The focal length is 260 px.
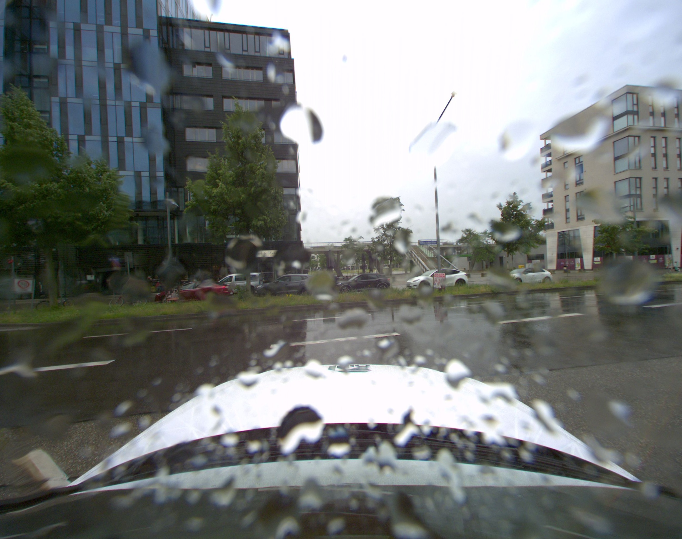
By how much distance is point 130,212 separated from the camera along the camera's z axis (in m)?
16.7

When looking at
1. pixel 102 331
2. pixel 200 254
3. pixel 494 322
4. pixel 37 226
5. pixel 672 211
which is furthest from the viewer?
pixel 672 211

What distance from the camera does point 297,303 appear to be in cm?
1218

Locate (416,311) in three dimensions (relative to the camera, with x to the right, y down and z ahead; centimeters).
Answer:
(367, 225, 1328)

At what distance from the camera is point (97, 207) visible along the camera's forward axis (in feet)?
44.7

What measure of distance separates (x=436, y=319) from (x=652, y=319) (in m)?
8.53

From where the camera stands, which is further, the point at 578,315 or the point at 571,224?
the point at 571,224

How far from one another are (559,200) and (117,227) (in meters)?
60.0

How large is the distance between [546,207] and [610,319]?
52219 millimetres

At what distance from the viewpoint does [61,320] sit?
10.6 meters

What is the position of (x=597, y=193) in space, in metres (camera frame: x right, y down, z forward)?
(38.53, -11.22, 39.03)

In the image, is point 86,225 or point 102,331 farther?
point 86,225

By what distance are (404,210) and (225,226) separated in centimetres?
1026

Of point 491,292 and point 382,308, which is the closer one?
point 382,308

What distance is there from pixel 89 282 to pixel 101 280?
3.93ft

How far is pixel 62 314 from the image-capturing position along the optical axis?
12039mm

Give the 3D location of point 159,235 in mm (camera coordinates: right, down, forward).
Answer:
(-19292, -3312, 26485)

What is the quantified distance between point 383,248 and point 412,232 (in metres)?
2.28

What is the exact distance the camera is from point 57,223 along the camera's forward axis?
12348mm

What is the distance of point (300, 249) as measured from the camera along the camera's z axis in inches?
1130

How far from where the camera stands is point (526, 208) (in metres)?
16.8

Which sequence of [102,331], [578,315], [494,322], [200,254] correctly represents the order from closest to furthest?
1. [494,322]
2. [578,315]
3. [102,331]
4. [200,254]

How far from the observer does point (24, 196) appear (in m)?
11.1
